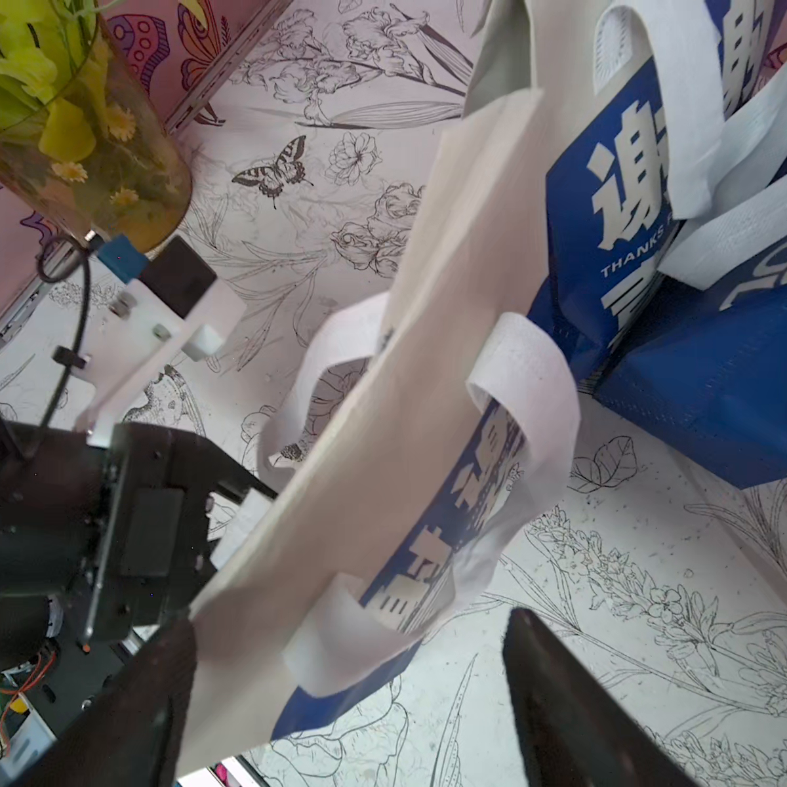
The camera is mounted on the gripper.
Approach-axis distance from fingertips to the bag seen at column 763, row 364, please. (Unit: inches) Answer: 6.0in.
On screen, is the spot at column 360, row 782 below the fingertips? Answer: Yes.
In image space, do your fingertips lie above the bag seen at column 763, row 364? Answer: No.
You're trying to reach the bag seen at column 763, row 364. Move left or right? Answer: Right.
